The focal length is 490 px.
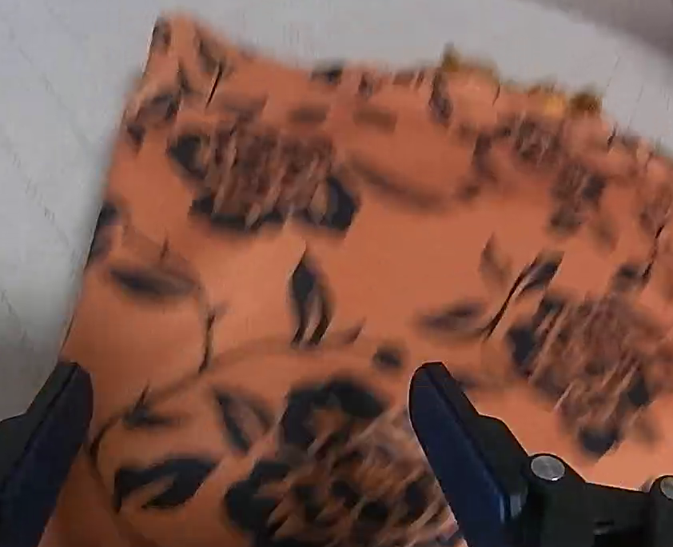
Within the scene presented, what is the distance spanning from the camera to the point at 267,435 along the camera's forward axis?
0.467 feet

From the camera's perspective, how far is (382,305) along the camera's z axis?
0.18 m

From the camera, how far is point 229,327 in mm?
159

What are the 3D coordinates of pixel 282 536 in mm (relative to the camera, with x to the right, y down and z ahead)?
(-13, 76, 128)

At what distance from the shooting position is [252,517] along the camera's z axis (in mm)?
128

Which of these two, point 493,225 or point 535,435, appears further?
point 493,225

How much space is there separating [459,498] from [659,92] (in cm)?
55.4

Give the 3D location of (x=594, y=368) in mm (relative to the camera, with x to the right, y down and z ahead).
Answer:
(113, 42, 189)

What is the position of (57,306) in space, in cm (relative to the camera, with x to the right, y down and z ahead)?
(-10.7, 1.5, 16.9)

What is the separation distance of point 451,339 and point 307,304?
0.185 feet

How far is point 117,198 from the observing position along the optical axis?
0.17m

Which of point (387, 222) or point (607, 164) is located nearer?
point (387, 222)

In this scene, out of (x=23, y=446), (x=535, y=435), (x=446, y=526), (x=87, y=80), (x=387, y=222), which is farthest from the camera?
(x=87, y=80)

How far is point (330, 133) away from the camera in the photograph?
0.749ft

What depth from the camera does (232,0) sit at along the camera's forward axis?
345mm

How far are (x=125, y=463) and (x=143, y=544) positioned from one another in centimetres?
2.5

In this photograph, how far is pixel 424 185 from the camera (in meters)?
0.22

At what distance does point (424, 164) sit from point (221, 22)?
20.1 cm

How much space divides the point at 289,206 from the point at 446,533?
13.3 centimetres

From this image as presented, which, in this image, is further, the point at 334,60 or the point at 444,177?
the point at 334,60

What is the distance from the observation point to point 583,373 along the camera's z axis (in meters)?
0.19

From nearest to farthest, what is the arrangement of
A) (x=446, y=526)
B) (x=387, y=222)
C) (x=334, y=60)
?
(x=446, y=526) < (x=387, y=222) < (x=334, y=60)

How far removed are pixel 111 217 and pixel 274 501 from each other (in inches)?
4.51
